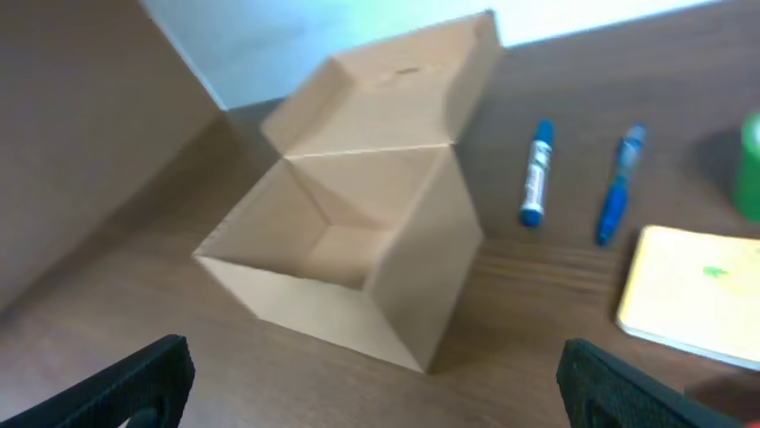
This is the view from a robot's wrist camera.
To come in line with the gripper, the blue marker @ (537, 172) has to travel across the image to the left.
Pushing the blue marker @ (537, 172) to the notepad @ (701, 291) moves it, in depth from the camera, closer
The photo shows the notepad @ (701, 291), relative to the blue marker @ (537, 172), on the right.
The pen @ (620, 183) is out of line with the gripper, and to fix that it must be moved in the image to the left.
